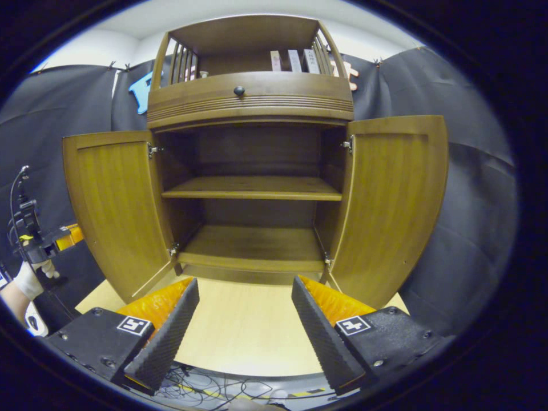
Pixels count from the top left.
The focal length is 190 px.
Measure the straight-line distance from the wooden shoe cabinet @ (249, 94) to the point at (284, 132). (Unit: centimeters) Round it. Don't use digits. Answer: Thirty-seven centimetres
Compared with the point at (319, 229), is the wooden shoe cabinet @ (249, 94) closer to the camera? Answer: Yes
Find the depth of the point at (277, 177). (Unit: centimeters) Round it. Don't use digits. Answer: Seventy centimetres
